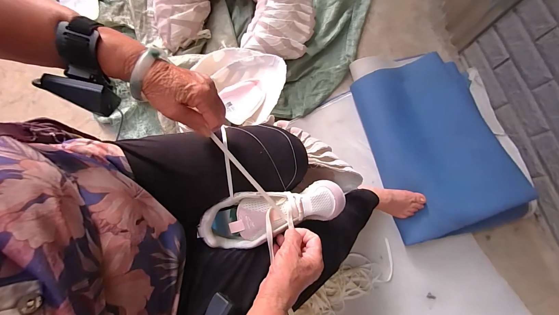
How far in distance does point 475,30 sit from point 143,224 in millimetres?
1140

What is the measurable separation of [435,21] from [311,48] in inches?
20.30

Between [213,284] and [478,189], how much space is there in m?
0.761

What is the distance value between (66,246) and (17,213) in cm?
4.3

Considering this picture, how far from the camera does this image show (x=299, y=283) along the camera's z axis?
0.309 metres

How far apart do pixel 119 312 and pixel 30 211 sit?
0.128m

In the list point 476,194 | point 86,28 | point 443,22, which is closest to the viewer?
point 86,28

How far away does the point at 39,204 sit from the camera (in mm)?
194

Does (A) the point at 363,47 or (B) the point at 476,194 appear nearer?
(B) the point at 476,194

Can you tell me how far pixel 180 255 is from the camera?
333 mm

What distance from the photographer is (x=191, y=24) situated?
817mm

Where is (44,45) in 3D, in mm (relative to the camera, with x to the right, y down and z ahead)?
(-242, -115, 259)

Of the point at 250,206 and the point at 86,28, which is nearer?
the point at 86,28

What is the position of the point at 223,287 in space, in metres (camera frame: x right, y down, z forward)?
(-0.077, 0.177, 0.343)

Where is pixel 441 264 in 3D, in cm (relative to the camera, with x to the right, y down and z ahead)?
(48.1, 31.6, 74.6)

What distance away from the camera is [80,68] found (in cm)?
27.4

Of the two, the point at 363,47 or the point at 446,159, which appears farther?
the point at 363,47

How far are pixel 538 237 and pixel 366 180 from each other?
55.8cm

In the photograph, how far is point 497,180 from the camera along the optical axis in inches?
28.54

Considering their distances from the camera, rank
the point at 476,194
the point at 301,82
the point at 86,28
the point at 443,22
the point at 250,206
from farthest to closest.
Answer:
1. the point at 443,22
2. the point at 301,82
3. the point at 476,194
4. the point at 250,206
5. the point at 86,28

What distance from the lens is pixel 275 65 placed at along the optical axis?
56.4 centimetres

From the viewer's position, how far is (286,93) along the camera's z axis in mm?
871

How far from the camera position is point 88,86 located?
27.1cm
